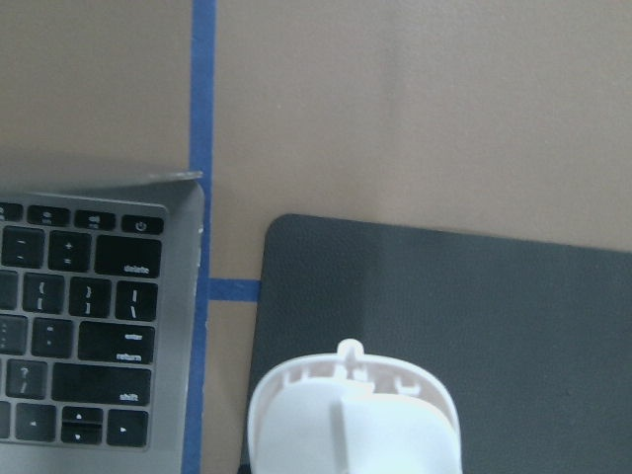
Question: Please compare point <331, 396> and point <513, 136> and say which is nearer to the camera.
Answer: point <331, 396>

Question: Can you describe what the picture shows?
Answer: Part of an open laptop sits beside a dark mat on a tan surface marked with blue lines, with a rounded white object at the bottom edge.

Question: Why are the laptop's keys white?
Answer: They aren't; the keys are black.

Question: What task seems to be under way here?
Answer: Not clear from this view

